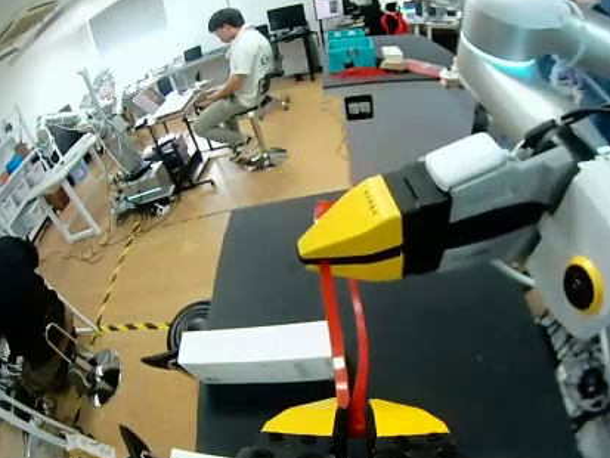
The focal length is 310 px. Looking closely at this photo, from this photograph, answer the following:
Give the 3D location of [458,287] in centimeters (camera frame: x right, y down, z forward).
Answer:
(31.4, 11.7, 58.1)

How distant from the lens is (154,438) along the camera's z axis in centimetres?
119.4

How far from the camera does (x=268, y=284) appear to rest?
2.296ft

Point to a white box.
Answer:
(259,352)

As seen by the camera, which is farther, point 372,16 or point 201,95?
point 372,16

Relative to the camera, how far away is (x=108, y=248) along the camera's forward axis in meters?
2.40

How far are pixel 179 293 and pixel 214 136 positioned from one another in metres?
1.20

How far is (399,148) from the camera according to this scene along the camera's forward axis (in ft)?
6.03

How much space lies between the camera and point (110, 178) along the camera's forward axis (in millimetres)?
3444

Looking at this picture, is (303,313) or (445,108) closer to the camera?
(303,313)

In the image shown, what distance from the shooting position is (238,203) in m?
2.38

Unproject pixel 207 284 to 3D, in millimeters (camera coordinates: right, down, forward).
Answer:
(-609, 324, 1850)

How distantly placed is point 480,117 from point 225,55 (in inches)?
149.68

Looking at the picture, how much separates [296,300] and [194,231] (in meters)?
1.81

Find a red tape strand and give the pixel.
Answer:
(334,324)

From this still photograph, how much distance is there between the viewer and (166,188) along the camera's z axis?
2527mm

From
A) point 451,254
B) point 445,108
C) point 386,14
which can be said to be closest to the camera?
point 451,254

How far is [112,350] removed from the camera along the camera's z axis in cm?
161.9

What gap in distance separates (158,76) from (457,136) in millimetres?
4737
